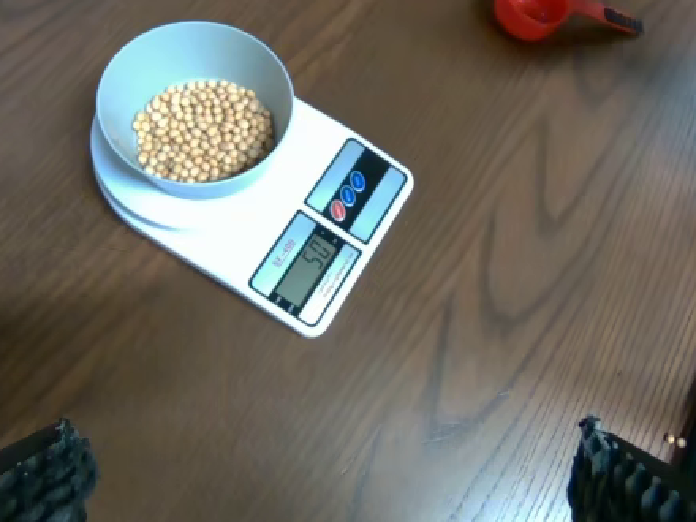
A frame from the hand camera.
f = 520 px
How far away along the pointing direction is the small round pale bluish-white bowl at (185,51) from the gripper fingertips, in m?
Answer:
The approach-axis offset between the TCP and the small round pale bluish-white bowl at (185,51) is 0.309 m.
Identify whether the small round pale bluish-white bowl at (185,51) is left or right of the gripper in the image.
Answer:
The lateral correction needed for the small round pale bluish-white bowl at (185,51) is to the left.
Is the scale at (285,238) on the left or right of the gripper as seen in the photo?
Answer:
To reach the scale at (285,238), the hand has to go left.
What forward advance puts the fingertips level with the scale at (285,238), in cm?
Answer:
Along the tool axis, the scale at (285,238) sits beyond the tool tip by 26.8 cm.
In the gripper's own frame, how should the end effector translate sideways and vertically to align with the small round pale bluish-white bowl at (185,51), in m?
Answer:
To center the small round pale bluish-white bowl at (185,51) on the tool axis, the gripper moves 0.103 m to the left and 0.058 m up.
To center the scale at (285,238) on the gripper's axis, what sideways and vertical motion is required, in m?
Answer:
In gripper coordinates, pointing the fingers straight at the scale at (285,238) calls for a shift of 0.036 m to the left and 0.062 m down.
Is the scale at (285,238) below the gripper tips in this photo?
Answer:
No.
